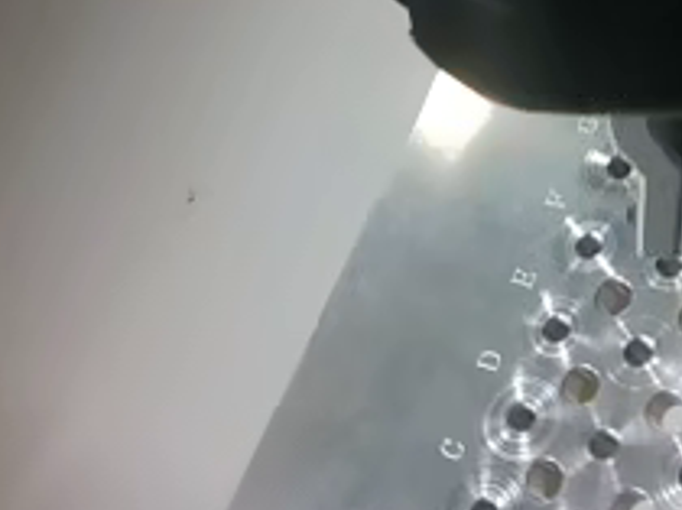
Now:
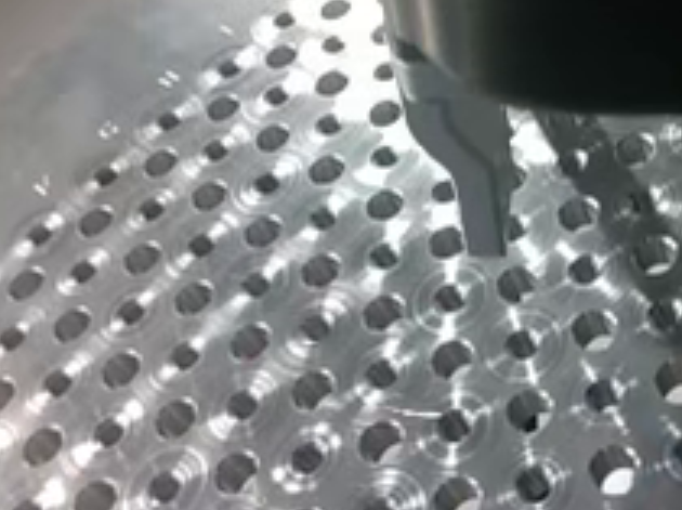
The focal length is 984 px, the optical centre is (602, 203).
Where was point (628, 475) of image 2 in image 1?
out of view
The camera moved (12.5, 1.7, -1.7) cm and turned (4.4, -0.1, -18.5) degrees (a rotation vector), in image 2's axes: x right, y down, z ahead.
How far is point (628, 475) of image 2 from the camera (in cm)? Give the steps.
Match in image 1: out of view, so can't triangulate
Depth: about 17.0 cm
